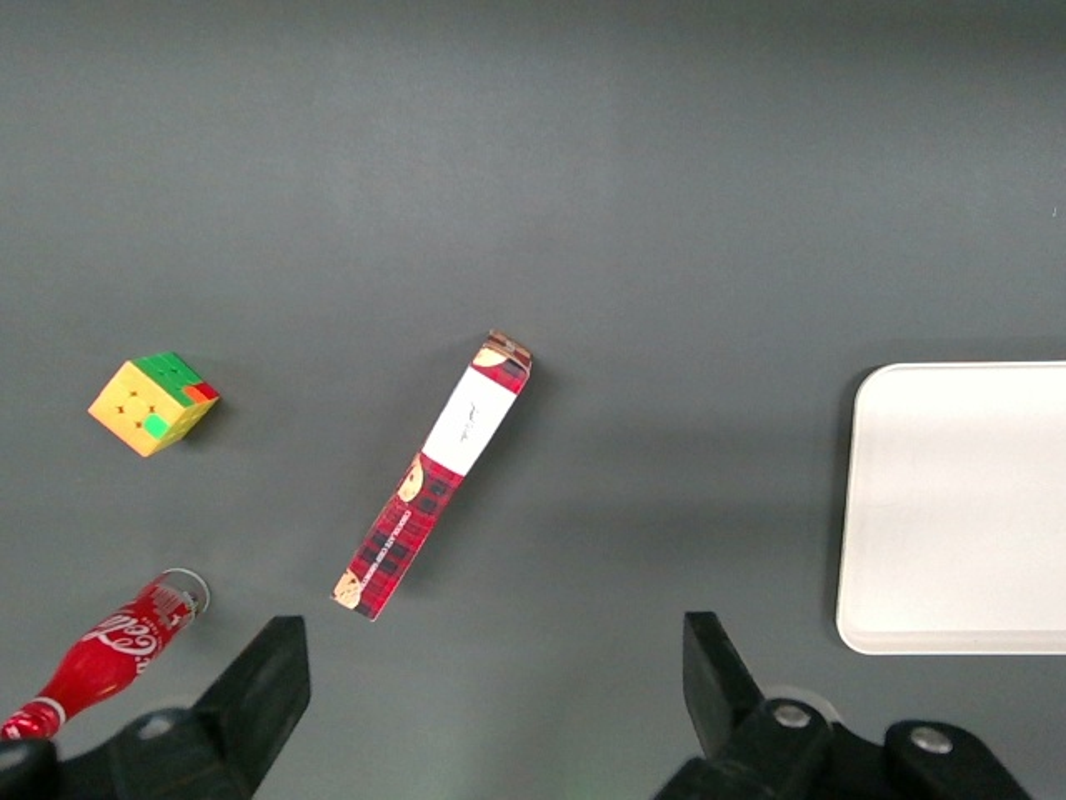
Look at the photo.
how far is the red cola bottle from the camera along each axis (x forward, y left, z up)? give three numbers in meters.
(0.467, 0.312, -0.171)

